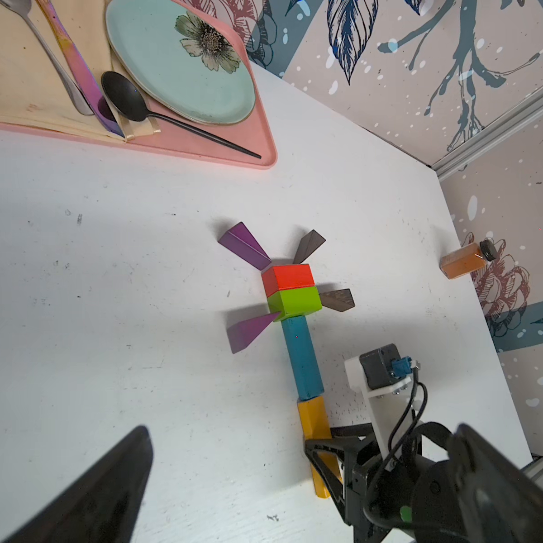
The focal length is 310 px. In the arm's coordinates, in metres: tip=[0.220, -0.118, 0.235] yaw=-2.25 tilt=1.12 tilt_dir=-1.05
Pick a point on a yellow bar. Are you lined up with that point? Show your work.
Yellow bar: at (312, 420)
Where the gripper would land if lowered straight down: (135, 447)
Gap right in the image: about 0.175 m
Gap up in the image: about 0.025 m
Image right, in the arm's axes = (cos(yaw), sin(yaw)) = (cos(-2.25), sin(-2.25)) = (-0.628, -0.778)
Image up, in the arm's axes = (-sin(yaw), cos(yaw)) = (0.778, -0.628)
Move = gap right * image right + gap up * image up = 0.175 * (-0.628, -0.778) + 0.025 * (0.778, -0.628) = (-0.090, -0.152) m
Goal = tip + move = (0.220, -0.118) + (-0.090, -0.152) = (0.130, -0.270) m
Distance to move = sqrt((-0.090)^2 + (-0.152)^2) = 0.177 m
Lined up (within 0.02 m)? 0.177 >= 0.02, so no
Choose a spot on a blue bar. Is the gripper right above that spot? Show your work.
Blue bar: at (302, 359)
Where the gripper would land if lowered straight down: (135, 447)
Gap right in the image: about 0.160 m
Gap up in the image: about 0.087 m
Image right, in the arm's axes = (cos(yaw), sin(yaw)) = (cos(-2.25), sin(-2.25)) = (-0.628, -0.778)
Image up, in the arm's axes = (-sin(yaw), cos(yaw)) = (0.778, -0.628)
Move = gap right * image right + gap up * image up = 0.160 * (-0.628, -0.778) + 0.087 * (0.778, -0.628) = (-0.033, -0.179) m
Goal = tip + move = (0.220, -0.118) + (-0.033, -0.179) = (0.187, -0.297) m
Distance to move = sqrt((-0.033)^2 + (-0.179)^2) = 0.182 m
Lined up (within 0.02 m)? 0.182 >= 0.02, so no
